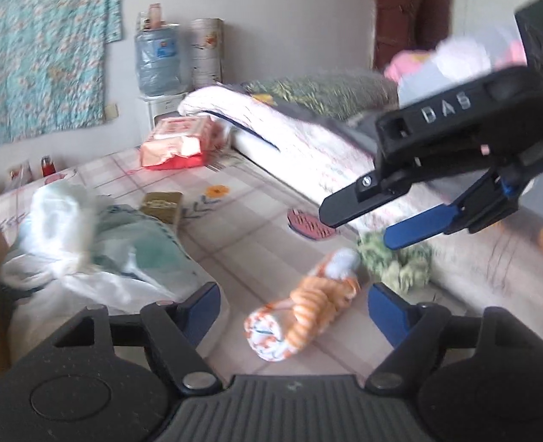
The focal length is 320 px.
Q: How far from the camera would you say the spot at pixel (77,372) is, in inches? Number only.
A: 2.3
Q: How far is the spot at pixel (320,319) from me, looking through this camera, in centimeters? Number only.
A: 22.6
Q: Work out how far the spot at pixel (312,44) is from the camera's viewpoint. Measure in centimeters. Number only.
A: 217.9
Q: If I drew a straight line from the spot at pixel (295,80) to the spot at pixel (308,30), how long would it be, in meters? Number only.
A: 1.866
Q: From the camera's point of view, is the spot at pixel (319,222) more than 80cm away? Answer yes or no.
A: No
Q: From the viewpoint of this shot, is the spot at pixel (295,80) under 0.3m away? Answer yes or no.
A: No
